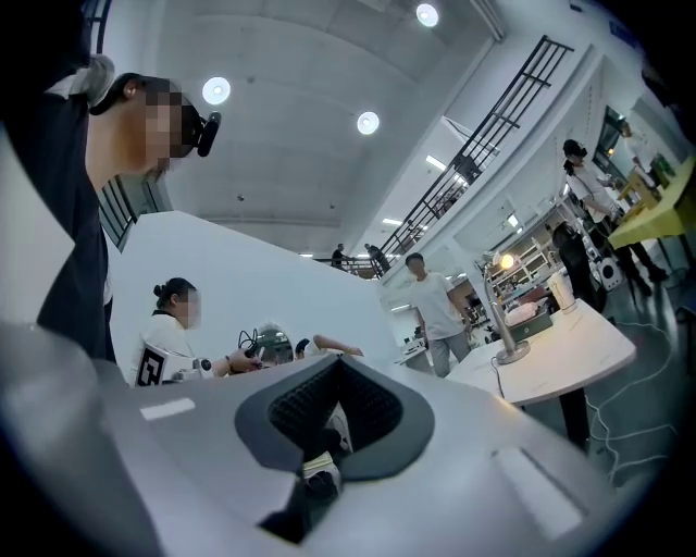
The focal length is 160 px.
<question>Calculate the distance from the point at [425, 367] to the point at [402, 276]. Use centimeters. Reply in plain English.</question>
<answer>The point at [425, 367] and the point at [402, 276] sit about 287.2cm from each other.</answer>
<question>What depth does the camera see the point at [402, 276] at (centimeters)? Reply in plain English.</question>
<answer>The range from the camera to the point at [402, 276] is 431.7cm.</answer>
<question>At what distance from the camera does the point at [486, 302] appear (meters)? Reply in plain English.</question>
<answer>The point at [486, 302] appears at a camera distance of 2.437m.</answer>
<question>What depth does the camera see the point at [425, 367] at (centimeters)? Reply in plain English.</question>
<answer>Looking through the camera, the point at [425, 367] is about 171.4cm away.</answer>
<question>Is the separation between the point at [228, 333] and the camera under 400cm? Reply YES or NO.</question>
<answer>YES</answer>
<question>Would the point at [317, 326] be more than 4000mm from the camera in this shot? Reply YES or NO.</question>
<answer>NO</answer>
